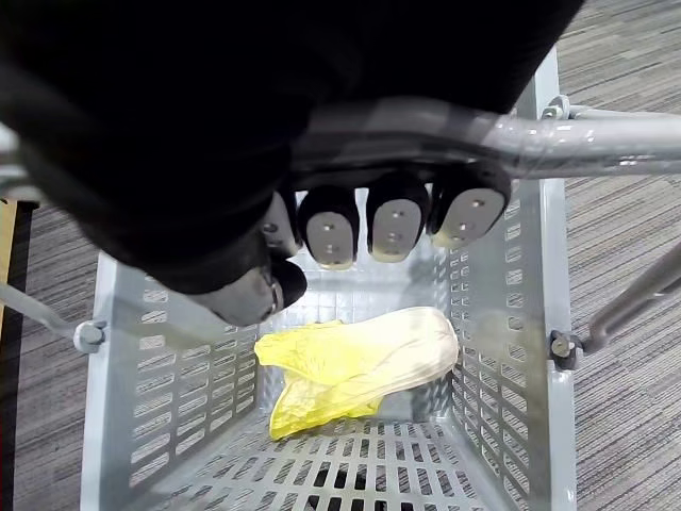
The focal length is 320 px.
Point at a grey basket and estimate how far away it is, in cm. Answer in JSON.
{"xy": [479, 439], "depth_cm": 26.4}
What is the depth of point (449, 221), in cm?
9.2
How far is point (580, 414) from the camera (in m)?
0.58
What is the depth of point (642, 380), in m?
0.59
